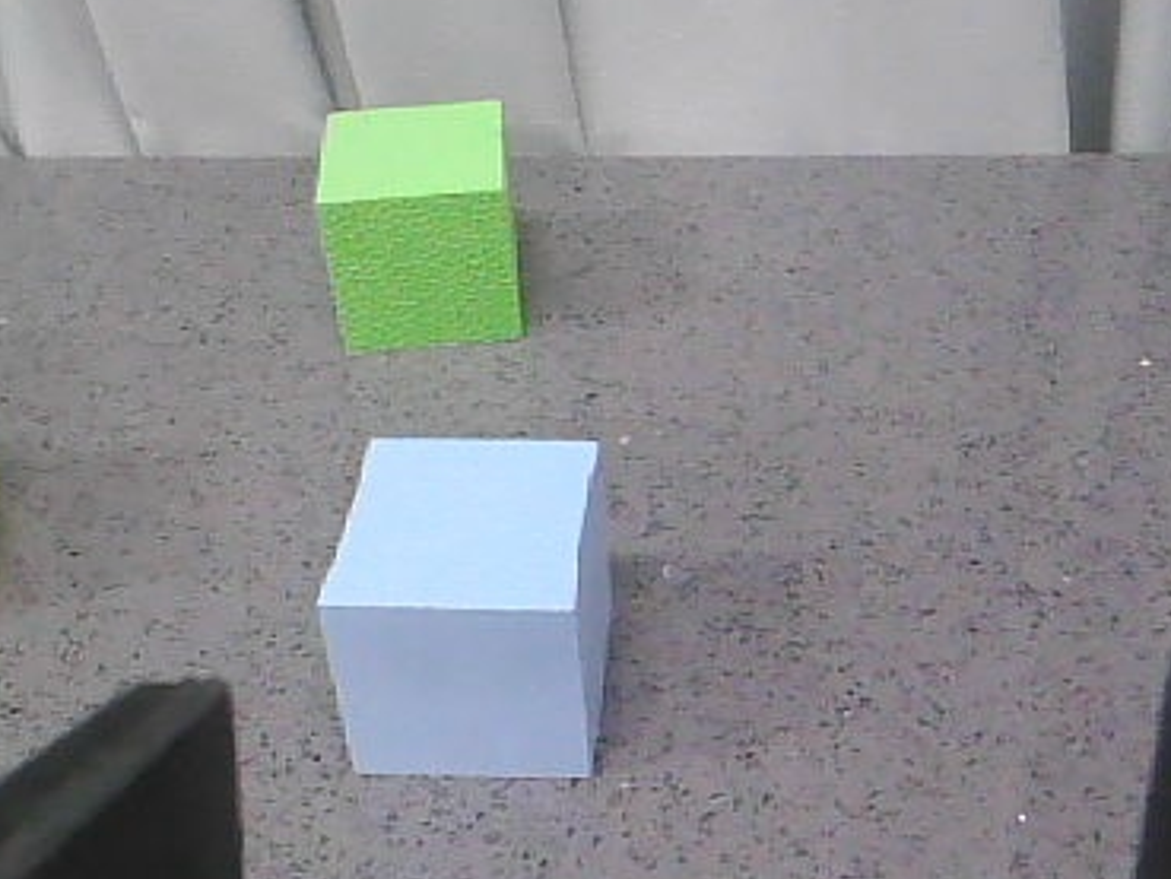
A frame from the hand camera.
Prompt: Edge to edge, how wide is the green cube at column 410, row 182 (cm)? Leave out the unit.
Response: 6.0

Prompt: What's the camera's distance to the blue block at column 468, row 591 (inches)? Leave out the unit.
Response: 14.0

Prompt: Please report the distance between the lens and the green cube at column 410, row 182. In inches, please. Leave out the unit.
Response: 19.9

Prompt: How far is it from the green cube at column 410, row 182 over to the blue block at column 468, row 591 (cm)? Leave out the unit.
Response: 19.3

